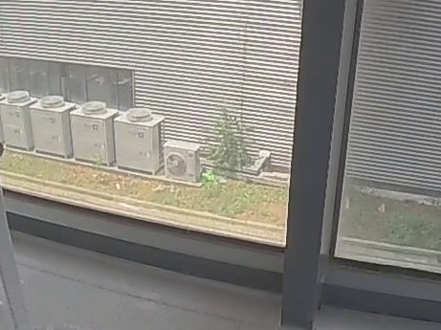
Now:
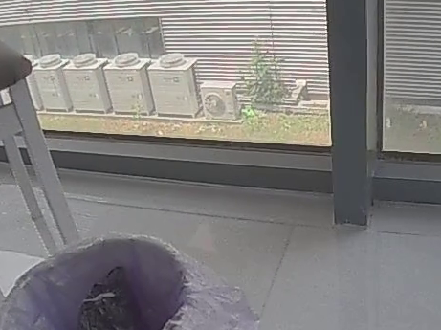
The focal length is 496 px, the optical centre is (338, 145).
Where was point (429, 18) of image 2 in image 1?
[397, 106]
